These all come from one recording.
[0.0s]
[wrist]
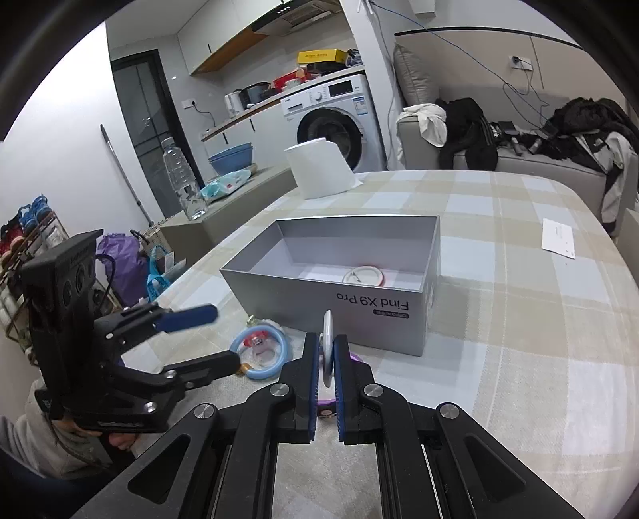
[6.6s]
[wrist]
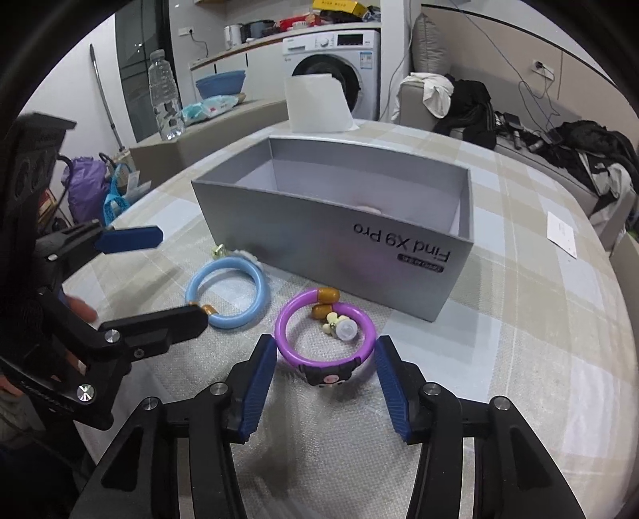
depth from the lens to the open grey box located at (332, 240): Around 13.0 cm.
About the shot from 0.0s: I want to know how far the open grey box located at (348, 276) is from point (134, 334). Around 21.3 cm.
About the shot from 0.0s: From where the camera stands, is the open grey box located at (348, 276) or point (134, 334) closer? Point (134, 334).
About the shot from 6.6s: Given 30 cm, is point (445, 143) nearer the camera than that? No.
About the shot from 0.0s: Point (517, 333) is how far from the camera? Around 14.6 cm.
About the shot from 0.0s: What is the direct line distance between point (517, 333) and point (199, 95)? Around 286.2 cm.
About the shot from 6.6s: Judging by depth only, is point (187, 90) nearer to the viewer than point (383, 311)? No.
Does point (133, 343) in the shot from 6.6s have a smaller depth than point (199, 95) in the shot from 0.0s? Yes.
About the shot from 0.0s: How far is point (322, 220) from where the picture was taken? Around 24.9 cm.
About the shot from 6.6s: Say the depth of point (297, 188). Around 23.3 cm.
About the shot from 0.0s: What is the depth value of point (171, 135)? Around 167.3 cm.
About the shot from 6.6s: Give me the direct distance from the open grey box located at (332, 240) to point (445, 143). Around 41.4 cm.
